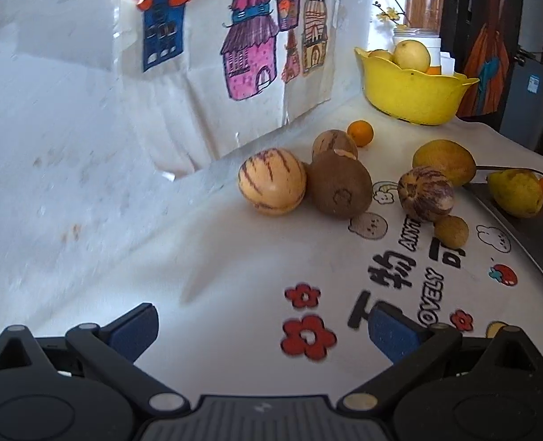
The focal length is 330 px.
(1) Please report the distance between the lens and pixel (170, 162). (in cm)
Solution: 19.3 cm
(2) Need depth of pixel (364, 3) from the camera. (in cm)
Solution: 47.7 cm
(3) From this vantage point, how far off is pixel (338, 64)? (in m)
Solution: 0.469 m
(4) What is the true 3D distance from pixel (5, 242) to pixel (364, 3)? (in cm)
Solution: 61.1 cm
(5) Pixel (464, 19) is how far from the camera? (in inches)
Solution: 26.4 in
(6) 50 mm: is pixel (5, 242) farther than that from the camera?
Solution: Yes
